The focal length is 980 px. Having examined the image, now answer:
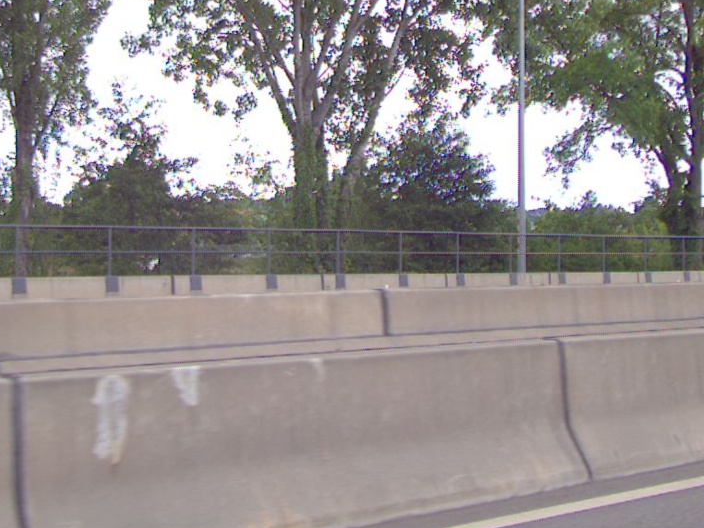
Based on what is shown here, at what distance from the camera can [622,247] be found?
42.9m

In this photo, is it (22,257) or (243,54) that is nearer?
(22,257)

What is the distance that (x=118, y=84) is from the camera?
27.2 m

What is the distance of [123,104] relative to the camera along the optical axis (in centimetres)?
2727

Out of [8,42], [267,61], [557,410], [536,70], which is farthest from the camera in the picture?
[536,70]

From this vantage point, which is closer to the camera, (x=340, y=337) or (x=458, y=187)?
(x=340, y=337)

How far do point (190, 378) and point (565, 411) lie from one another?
8.77 feet

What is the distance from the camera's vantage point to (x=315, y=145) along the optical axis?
26.6 m

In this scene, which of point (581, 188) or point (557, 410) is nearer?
point (557, 410)

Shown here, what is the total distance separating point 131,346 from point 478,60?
2573 cm

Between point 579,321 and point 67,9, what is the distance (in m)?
15.6

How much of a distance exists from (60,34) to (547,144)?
26.6 metres

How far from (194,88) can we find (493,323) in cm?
2535

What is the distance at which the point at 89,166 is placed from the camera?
26.6m

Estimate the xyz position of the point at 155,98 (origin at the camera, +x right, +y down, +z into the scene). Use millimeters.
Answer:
(-5630, -4528, 27459)

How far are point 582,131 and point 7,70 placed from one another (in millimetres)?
27549

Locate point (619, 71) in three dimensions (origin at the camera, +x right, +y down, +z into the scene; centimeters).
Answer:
(885, -626, 3444)

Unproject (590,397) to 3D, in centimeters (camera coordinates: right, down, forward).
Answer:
(146, 80, 651)

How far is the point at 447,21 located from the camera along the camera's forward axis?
28.8 meters

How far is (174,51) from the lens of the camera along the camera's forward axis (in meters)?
25.9

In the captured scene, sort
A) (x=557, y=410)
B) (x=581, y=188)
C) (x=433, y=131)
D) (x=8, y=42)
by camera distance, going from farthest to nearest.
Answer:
1. (x=581, y=188)
2. (x=433, y=131)
3. (x=8, y=42)
4. (x=557, y=410)

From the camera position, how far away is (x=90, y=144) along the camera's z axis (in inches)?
1063

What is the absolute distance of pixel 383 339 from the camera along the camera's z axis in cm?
551
